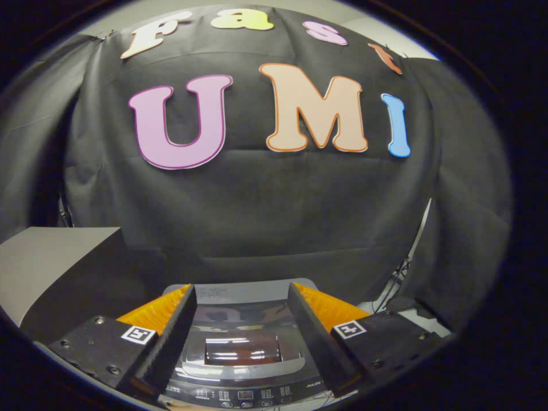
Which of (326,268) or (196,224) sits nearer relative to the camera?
(196,224)

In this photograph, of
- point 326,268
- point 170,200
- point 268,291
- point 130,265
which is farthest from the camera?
point 326,268

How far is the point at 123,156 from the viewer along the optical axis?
16.50 inches

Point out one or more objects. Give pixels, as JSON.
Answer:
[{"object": "shut washing machine lid", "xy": [242, 334]}]

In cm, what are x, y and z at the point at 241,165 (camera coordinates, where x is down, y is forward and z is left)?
(-12.5, 49.4, 8.5)

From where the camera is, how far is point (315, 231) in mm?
605

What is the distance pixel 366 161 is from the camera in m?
0.559

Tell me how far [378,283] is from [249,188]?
2.826ft

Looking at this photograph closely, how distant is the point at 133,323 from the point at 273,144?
470mm

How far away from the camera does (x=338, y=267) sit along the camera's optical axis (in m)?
0.681

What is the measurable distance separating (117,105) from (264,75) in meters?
0.467

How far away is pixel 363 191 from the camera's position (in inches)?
23.29

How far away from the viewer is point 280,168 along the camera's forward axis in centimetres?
51.4

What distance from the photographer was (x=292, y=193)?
21.47 inches

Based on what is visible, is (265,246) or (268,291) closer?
(268,291)

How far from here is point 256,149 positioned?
1.585 feet

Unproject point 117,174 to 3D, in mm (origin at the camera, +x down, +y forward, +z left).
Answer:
(-121, 434, 485)

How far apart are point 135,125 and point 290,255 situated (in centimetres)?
69.0
